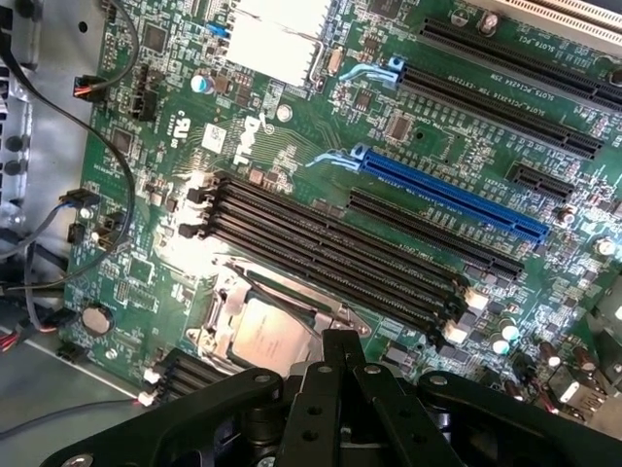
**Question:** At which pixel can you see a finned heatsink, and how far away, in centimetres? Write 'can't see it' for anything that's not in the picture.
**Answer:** (278, 45), 17.4 cm

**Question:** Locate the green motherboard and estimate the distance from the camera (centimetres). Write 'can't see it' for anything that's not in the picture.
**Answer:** (292, 146), 19.5 cm

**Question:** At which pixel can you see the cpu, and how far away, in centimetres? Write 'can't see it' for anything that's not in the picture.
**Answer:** (263, 332), 22.2 cm

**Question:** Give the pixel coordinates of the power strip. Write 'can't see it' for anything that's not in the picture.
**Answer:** can't see it

